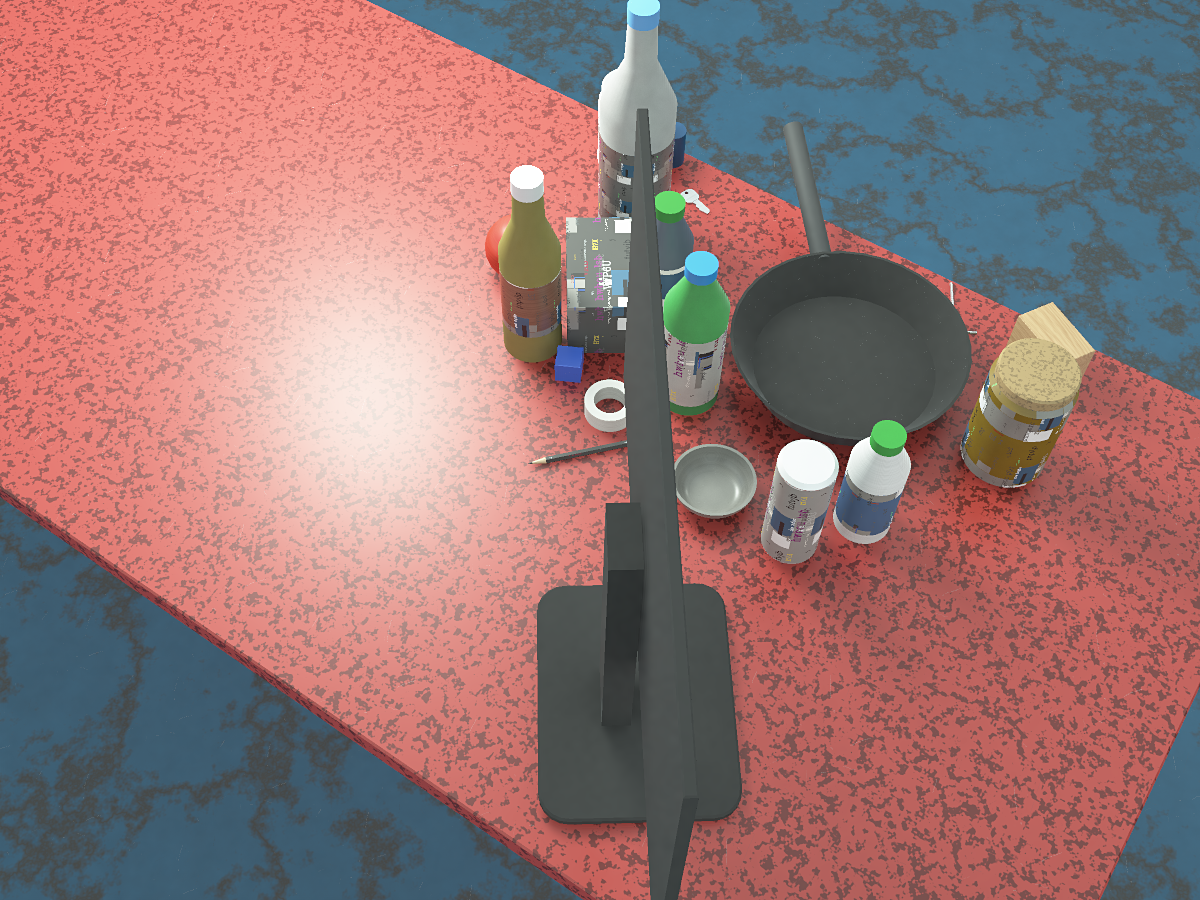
camera to the bottle seen at (x=530, y=272) distance pls
[feet] Round it.
4 ft.
camera to the block seen at (x=569, y=364) distance pls
[feet] Round it.
5 ft.
camera to the pencil seen at (x=581, y=452) distance pls
[feet] Round it.
4 ft.
